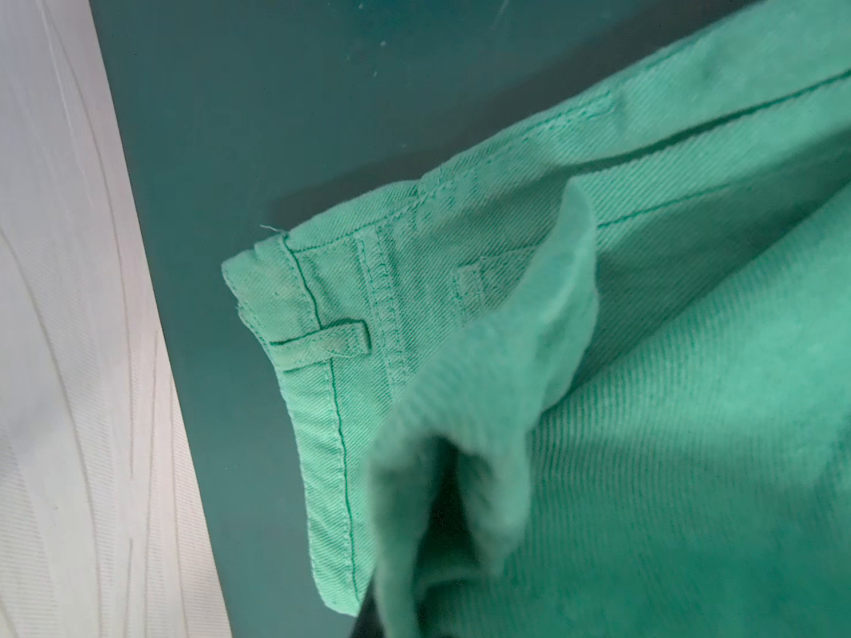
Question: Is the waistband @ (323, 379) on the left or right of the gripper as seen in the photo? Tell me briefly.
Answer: left

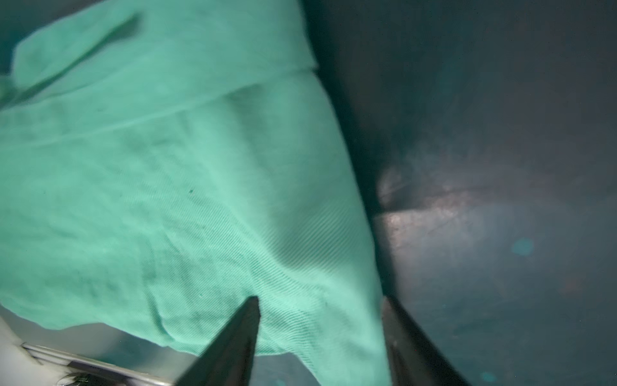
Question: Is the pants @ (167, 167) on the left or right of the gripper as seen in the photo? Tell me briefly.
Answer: left

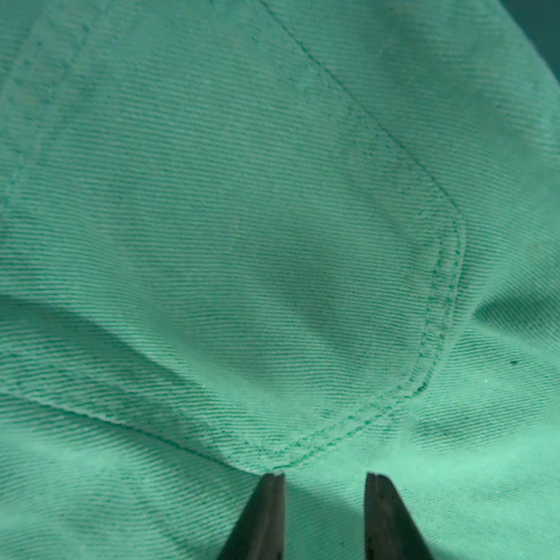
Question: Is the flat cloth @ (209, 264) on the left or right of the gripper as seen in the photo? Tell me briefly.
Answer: left

